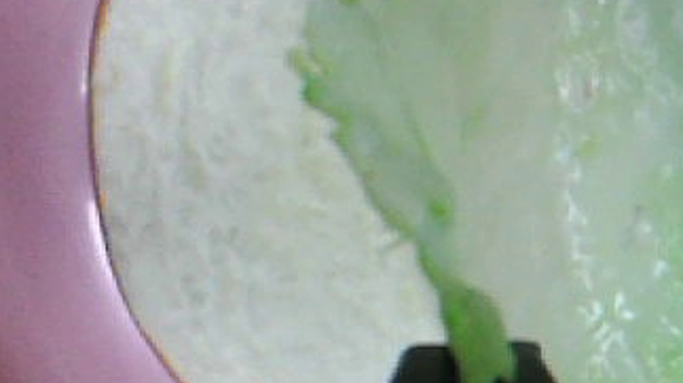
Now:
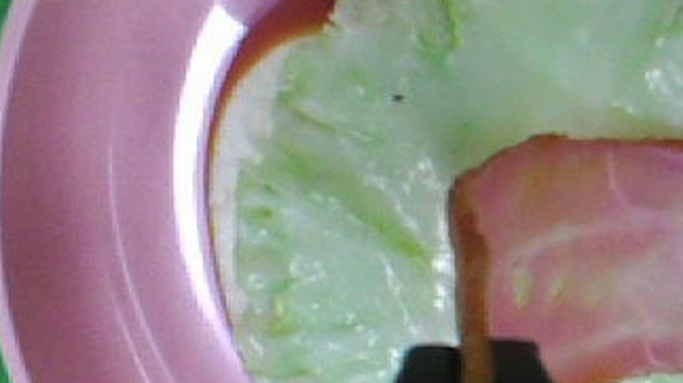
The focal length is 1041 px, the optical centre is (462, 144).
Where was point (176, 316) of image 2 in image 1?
[42, 229]
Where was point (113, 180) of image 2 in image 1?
out of view
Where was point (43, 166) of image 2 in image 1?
out of view
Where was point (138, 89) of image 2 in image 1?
out of view
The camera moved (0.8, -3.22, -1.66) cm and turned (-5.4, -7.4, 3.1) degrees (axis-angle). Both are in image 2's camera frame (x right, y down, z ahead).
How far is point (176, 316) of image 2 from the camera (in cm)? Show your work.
Same point in image 1: (42, 229)
Lens distortion: small
Without the rotation = (42, 229) rotated by (5.4, 7.4, -3.1) degrees = (195, 147)
Disparity in y = 147 − 316 = -169 px
Pixels from centre = 147 − 144 = 3 px
Depth = (focal length × move down − pixels from centre × move ahead) / disparity = (1041 × (-3.22) − 3 × (-1.66)) / (-169) = (-3352.02 − (-4.98)) / (-169) = -3347.04 / (-169) = 19.8 cm
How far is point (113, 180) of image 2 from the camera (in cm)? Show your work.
Same point in image 1: out of view, so can't triangulate
Depth ≈ 18.2 cm
